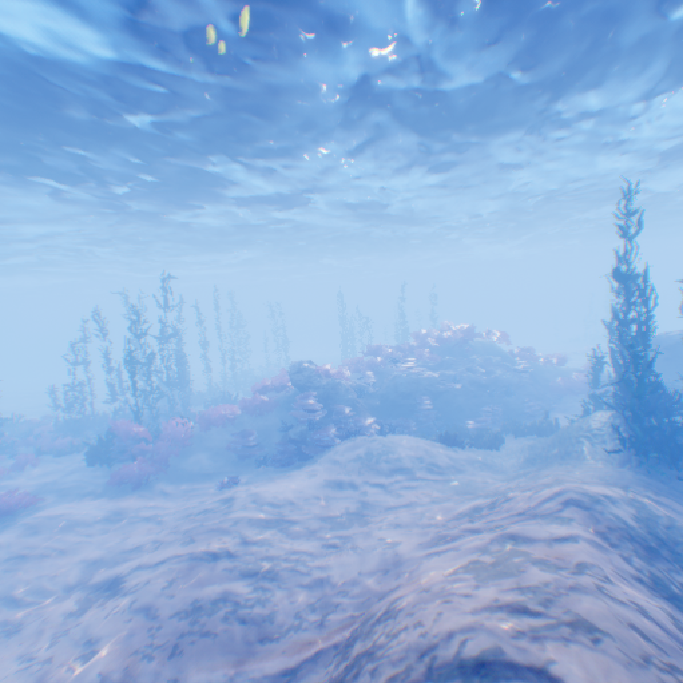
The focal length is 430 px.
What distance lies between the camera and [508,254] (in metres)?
64.9

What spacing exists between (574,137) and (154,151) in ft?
57.5

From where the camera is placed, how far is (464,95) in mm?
14239

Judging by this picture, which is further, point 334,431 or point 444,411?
point 444,411

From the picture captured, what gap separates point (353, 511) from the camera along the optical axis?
35.4 feet

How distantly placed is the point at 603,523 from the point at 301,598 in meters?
4.95

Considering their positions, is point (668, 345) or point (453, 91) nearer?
point (453, 91)

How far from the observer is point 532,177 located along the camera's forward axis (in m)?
24.3

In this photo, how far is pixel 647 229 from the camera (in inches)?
1905

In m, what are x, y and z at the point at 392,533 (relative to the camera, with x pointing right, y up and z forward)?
(1.06, -4.01, 8.80)

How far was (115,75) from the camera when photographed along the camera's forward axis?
11729 mm

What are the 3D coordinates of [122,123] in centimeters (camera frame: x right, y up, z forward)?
(-734, 728, 1450)

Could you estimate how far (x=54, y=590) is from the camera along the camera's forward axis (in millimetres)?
9465

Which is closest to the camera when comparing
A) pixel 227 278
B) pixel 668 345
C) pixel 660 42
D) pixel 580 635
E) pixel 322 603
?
pixel 580 635

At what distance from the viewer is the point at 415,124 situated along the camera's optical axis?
640 inches

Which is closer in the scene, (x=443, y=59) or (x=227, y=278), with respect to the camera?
(x=443, y=59)

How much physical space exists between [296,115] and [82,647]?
1519 cm

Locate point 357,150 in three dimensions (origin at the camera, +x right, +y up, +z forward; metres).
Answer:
(0.69, 8.12, 18.39)

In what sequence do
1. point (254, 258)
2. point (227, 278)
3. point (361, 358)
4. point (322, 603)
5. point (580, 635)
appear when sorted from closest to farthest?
point (580, 635) < point (322, 603) < point (361, 358) < point (254, 258) < point (227, 278)

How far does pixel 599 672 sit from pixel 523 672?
1.84ft

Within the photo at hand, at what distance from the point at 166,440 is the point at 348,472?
338 inches

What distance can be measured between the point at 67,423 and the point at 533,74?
26865 mm

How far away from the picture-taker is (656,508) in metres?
7.45
